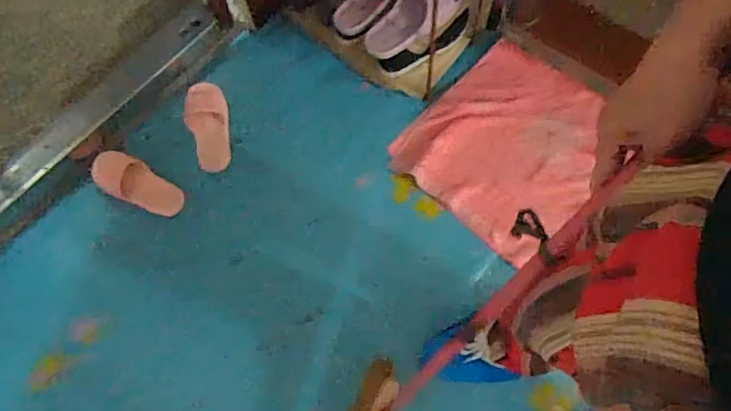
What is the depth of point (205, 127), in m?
1.20
